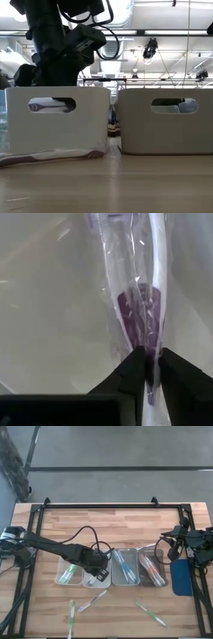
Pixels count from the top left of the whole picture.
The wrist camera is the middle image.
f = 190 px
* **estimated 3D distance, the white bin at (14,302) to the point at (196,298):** 144 mm
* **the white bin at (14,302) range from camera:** 148 mm
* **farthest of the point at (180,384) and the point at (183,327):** the point at (183,327)
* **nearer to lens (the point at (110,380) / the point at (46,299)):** the point at (110,380)
